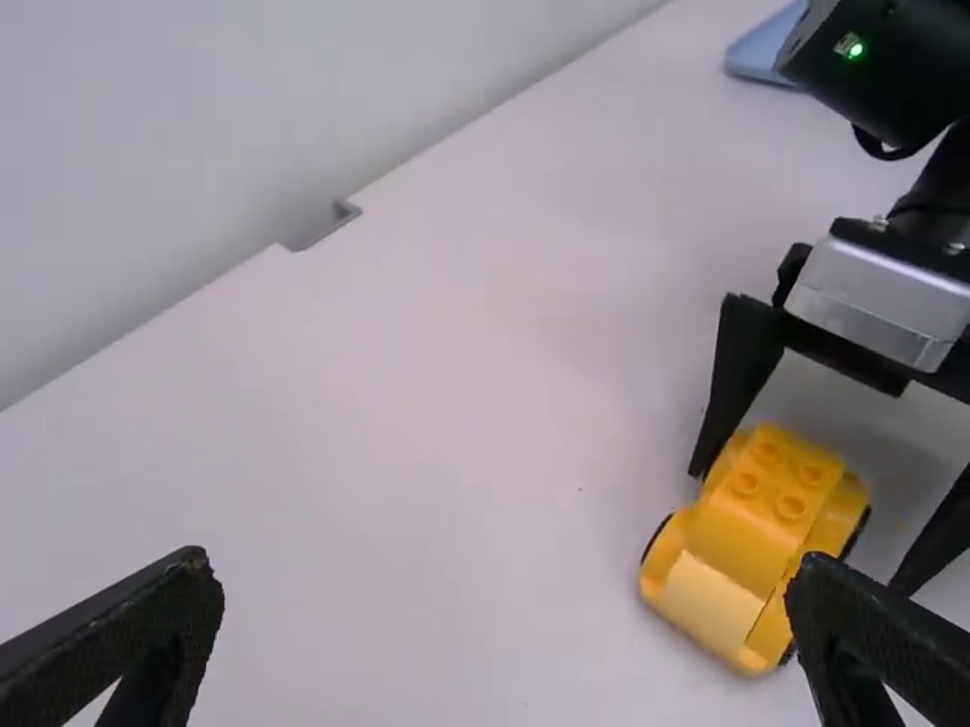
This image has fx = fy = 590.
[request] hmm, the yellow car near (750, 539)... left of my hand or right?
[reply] right
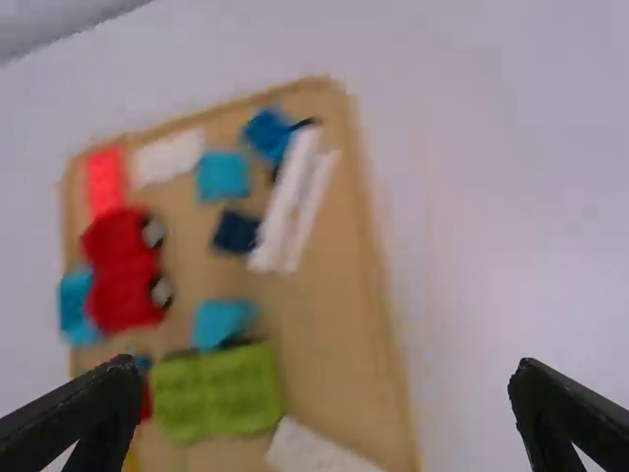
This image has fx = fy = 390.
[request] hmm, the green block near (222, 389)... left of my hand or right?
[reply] left
